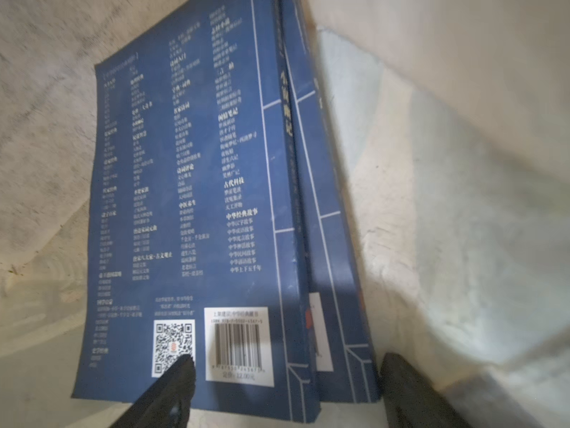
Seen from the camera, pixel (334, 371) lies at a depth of 90 millimetres.
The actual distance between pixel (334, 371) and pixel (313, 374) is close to 8 millimetres.
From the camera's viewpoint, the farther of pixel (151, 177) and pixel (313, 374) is pixel (151, 177).
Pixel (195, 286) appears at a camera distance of 115 millimetres.
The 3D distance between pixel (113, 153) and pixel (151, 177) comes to 42 millimetres.
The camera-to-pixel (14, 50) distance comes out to 151 millimetres.
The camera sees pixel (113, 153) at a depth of 159 millimetres.
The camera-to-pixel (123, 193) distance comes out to 149 millimetres.
